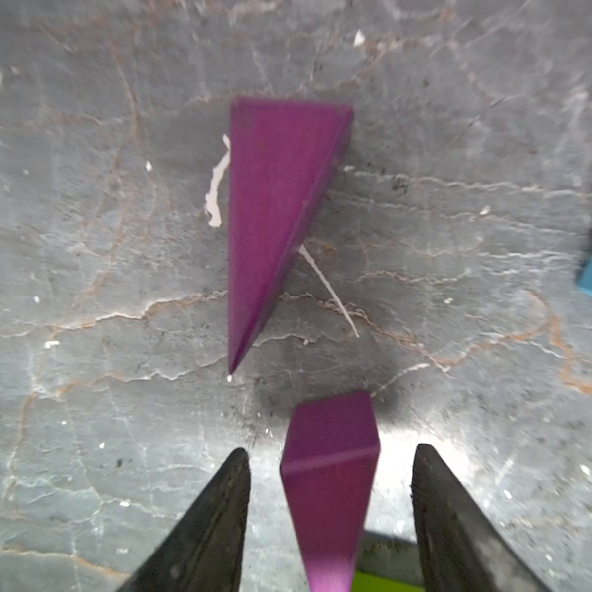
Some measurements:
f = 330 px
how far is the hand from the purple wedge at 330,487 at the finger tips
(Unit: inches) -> approx. 0.7 inches
